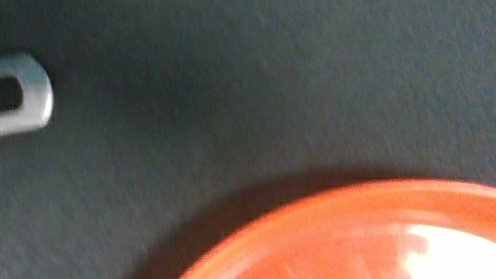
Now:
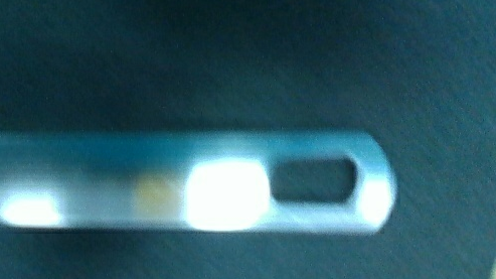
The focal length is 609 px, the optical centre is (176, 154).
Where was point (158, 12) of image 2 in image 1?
out of view
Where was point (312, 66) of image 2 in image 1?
out of view
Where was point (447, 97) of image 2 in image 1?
[71, 3]
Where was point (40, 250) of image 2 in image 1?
out of view
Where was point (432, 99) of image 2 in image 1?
[60, 8]
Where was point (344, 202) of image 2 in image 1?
[14, 107]
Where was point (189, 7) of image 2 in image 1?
out of view
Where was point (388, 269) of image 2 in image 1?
[63, 150]
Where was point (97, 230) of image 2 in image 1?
out of view
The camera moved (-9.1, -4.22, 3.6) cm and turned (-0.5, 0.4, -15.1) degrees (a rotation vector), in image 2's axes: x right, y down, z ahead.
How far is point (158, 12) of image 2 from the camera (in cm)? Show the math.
In image 1: out of view, so can't triangulate
Depth ≈ 16.1 cm
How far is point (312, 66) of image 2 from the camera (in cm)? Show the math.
In image 1: out of view, so can't triangulate
Depth ≈ 16.0 cm
